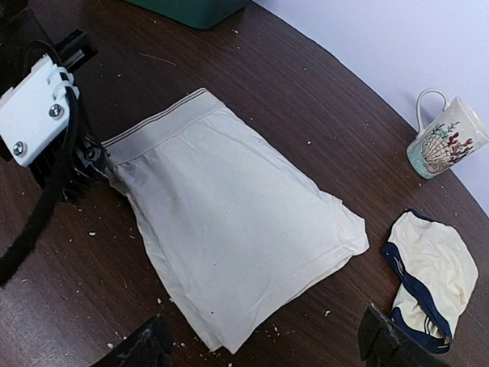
Input: Sorting the image centre and the shell-print mug by x descending, which comes first, the centre or the object?
A. the object B. the centre
Output: A
Input: From the camera's view, which side of the gripper is the shell-print mug on, left or right?
A. right B. left
Output: A
